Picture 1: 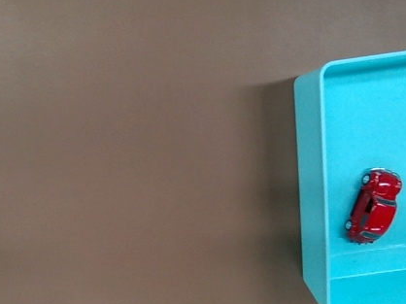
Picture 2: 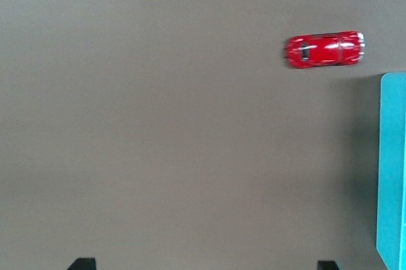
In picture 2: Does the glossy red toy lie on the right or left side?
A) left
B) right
B
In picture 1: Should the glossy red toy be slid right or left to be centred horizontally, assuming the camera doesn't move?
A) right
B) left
B
